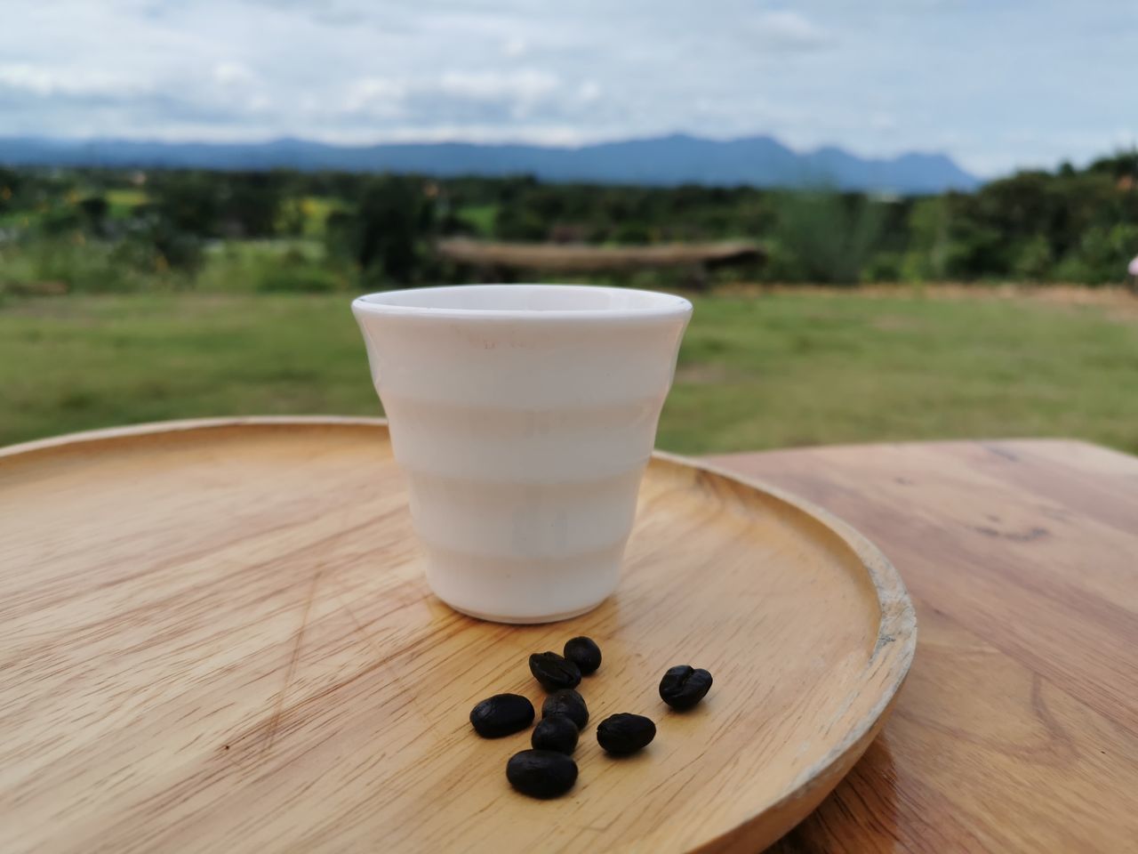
Operator: Looking at this picture, how long is the roasted coffee bean at pixel <540, 773>, in meters?
Robot: 0.011m
Operator: How much distance lies between the cup base at pixel <521, 618> and the roasted coffee bean at pixel <540, 773>, point to point, in meters?
Robot: 0.060m
Operator: How long is the cup rim at pixel <625, 311> at its longest point, in meters?
Robot: 0.065m
Operator: Measure the width of the white ceramic cup at pixel <523, 433> from the image. I need it in meters.
Robot: 0.065m
